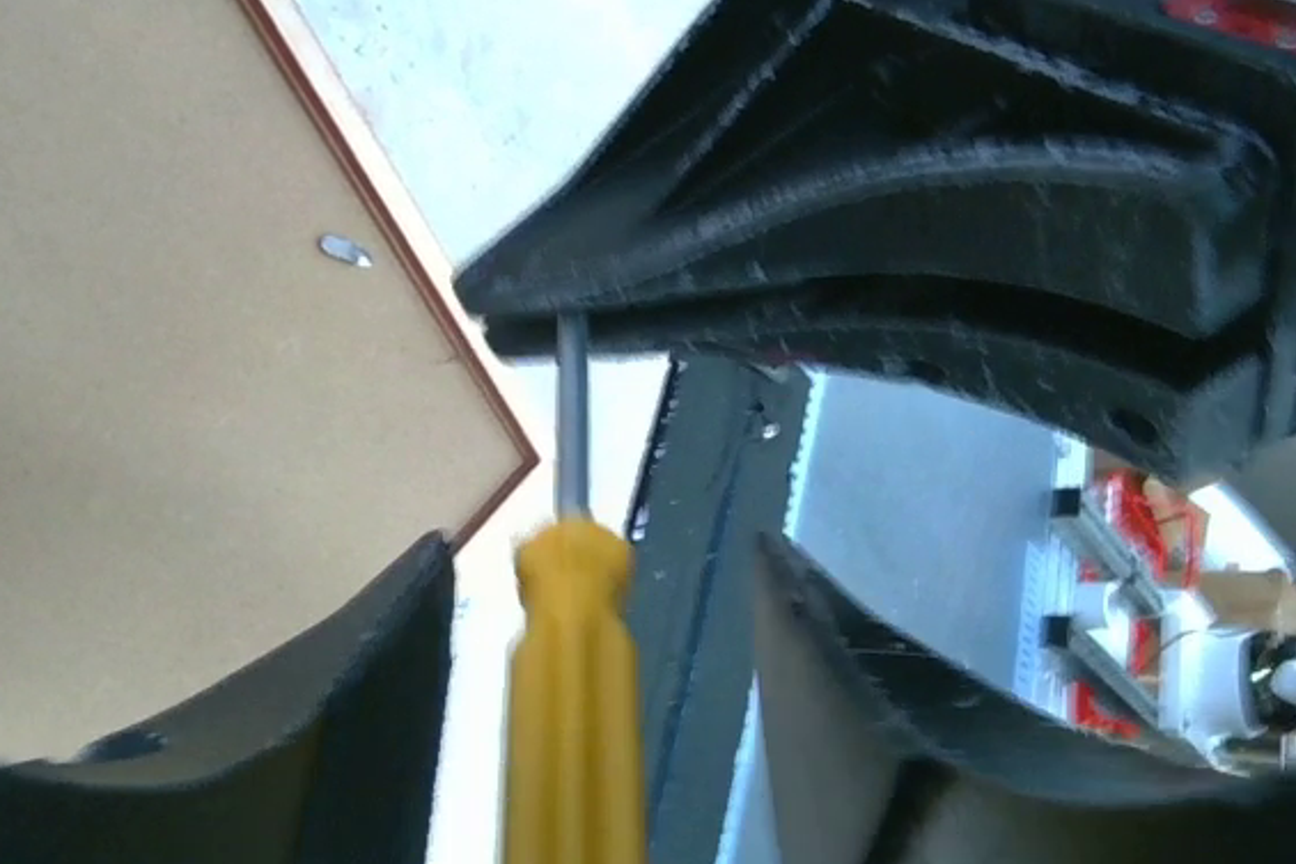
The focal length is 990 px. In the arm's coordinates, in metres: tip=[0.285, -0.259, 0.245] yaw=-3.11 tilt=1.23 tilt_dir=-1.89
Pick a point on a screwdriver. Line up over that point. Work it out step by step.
Screwdriver: pixel (572, 842)
Spot straight below the gripper: (111, 602)
Gap right in the image ≈ -0.028 m (measured parallel to the ground, though from here the point appears right of the landing spot)
Gap up in the image ≈ -0.033 m
Image right, in the arm's axes = (cos(yaw), sin(yaw)) = (cos(-3.11), sin(-3.11)) = (-1.000, -0.032)
Image up, in the arm's axes = (-sin(yaw), cos(yaw)) = (0.032, -1.000)
Move = gap right × image right + gap up × image up = -0.028 × (-1.000, -0.032) + (-0.033) × (0.032, -1.000) = (0.027, 0.034) m
Goal = tip + move = (0.285, -0.259) + (0.027, 0.034) = (0.312, -0.225) m
Distance to move = √(0.027² + 0.034²) = 0.043 m
Lined up before the move (within 0.02 m)? 0.043 ≥ 0.02, so no
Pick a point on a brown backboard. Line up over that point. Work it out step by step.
Brown backboard: pixel (44, 432)
Spot straight below the gripper: (111, 602)
Gap right in the image ≈ -0.025 m
Gap up in the image ≈ 0.050 m
Image right, in the arm's axes = (cos(yaw), sin(yaw)) = (cos(-3.11), sin(-3.11)) = (-1.000, -0.032)
Image up, in the arm's axes = (-sin(yaw), cos(yaw)) = (0.032, -1.000)
Move = gap right × image right + gap up × image up = -0.025 × (-1.000, -0.032) + 0.050 × (0.032, -1.000) = (0.027, -0.049) m
Goal = tip + move = (0.285, -0.259) + (0.027, -0.049) = (0.312, -0.308) m
Distance to move = √(0.027² + (-0.049)²) = 0.056 m
Lined up before the move (within 0.02 m)? 0.056 ≥ 0.02, so no
